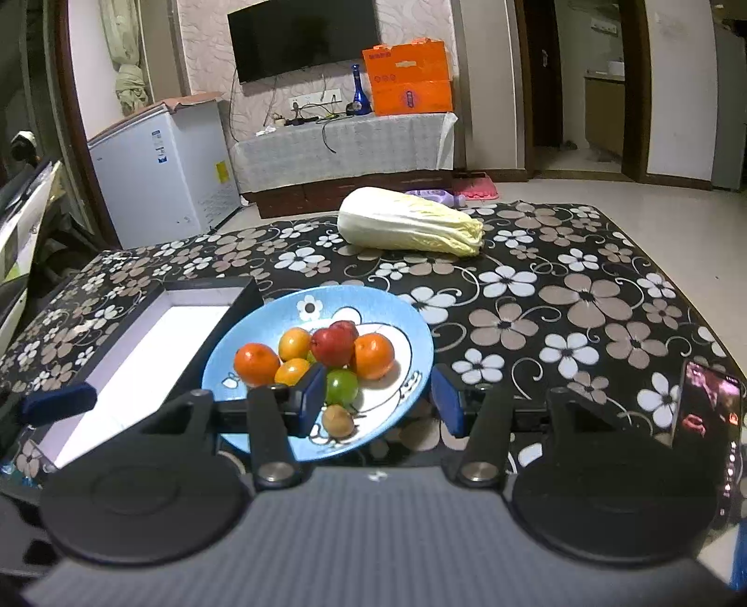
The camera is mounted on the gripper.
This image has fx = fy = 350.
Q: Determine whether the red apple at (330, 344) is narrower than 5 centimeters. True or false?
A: true
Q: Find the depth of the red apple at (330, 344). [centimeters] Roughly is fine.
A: 27 centimeters
